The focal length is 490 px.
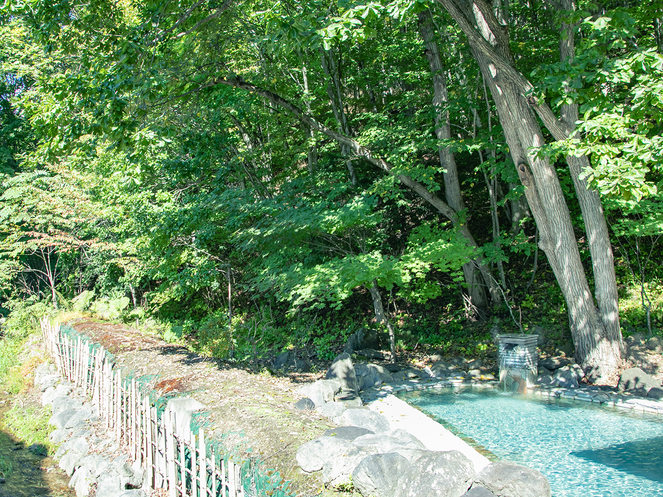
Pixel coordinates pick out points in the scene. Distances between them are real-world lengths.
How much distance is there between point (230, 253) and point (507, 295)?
21.7 ft

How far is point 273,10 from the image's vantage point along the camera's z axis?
6.95 metres

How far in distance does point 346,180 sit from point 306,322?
13.7ft

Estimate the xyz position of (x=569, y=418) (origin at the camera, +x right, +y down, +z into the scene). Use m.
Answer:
(3.45, 2.48, 7.51)

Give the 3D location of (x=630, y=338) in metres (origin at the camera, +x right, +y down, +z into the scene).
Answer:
(5.52, 1.67, 9.66)

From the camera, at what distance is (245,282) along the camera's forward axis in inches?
481

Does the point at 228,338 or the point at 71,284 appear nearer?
the point at 228,338

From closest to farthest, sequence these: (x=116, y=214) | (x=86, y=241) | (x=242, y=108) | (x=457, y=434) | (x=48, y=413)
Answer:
(x=457, y=434) < (x=48, y=413) < (x=242, y=108) < (x=116, y=214) < (x=86, y=241)

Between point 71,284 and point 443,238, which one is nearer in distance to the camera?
point 443,238

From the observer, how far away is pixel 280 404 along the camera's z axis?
204 inches

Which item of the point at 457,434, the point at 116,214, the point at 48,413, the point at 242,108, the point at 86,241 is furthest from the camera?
the point at 86,241

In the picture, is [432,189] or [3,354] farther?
[3,354]

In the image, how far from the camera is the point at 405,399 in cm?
857

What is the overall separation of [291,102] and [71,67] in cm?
673

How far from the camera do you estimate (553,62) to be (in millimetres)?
10533

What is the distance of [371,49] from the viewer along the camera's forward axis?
38.0 feet

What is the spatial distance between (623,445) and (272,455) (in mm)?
4897

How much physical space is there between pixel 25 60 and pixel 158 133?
1610cm

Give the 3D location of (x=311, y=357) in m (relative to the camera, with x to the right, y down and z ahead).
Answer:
(-0.49, 2.59, 11.71)

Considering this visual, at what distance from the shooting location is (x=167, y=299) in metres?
14.4

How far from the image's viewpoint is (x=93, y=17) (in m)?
7.44

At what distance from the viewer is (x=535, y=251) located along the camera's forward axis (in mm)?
11613

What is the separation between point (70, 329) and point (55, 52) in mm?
9442
